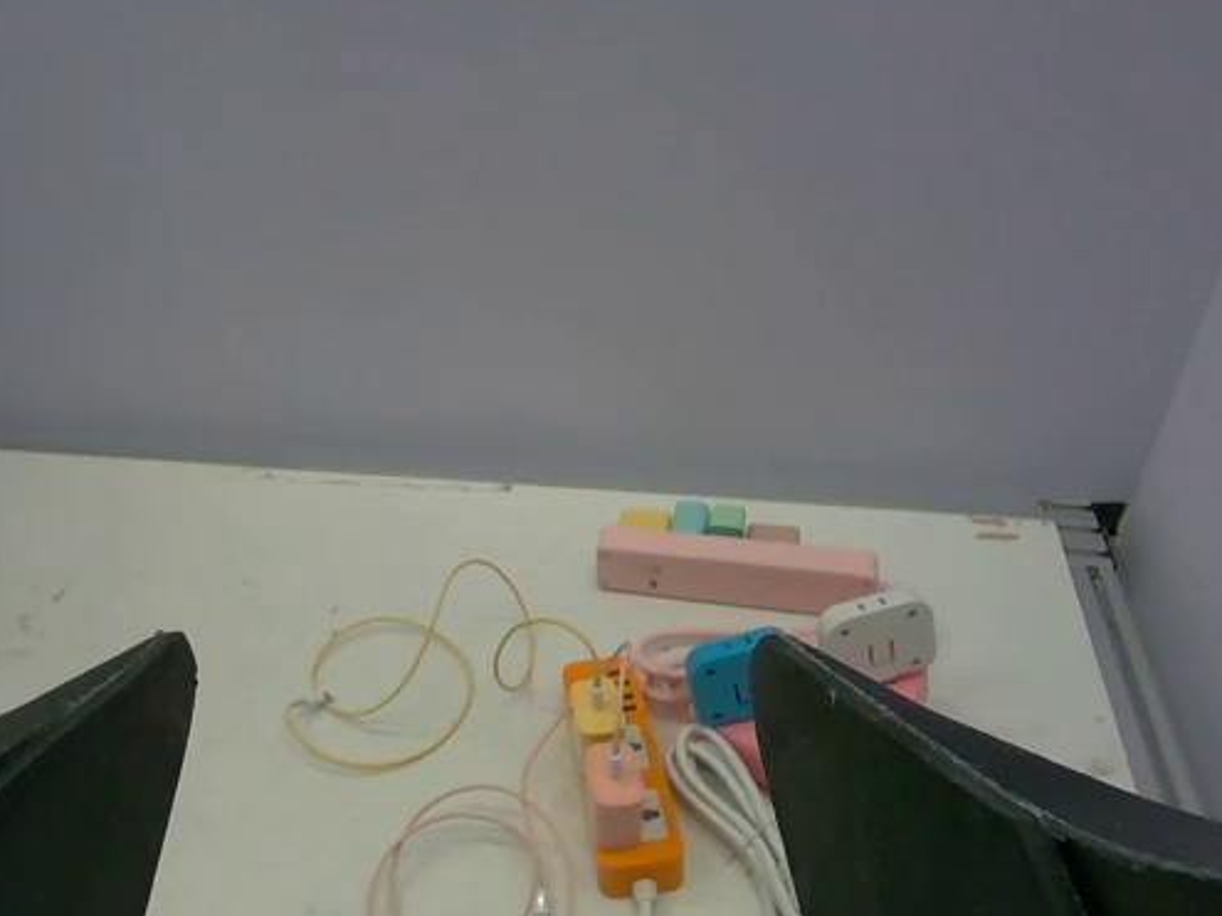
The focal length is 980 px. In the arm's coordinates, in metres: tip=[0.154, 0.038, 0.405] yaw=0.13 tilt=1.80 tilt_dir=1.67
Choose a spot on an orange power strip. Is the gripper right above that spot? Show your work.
Orange power strip: pixel (652, 857)
Spot straight below the gripper: below the image
Offset right in the image ≈ 0.055 m
Offset up in the image ≈ 0.212 m
Image right, in the arm's axes = (cos(yaw), sin(yaw)) = (cos(0.13), sin(0.13)) = (0.992, 0.130)
Image up, in the arm's axes = (-sin(yaw), cos(yaw)) = (-0.130, 0.992)
Move = offset right × image right + offset up × image up = 0.055 × (0.992, 0.130) + 0.212 × (-0.130, 0.992) = (0.027, 0.217) m
Target = tip + move = (0.154, 0.038) + (0.027, 0.217) = (0.181, 0.255) m
Length of the move = √(0.027² + 0.217²) = 0.219 m
Lined up (within 0.02 m)? 0.219 ≥ 0.02, so no
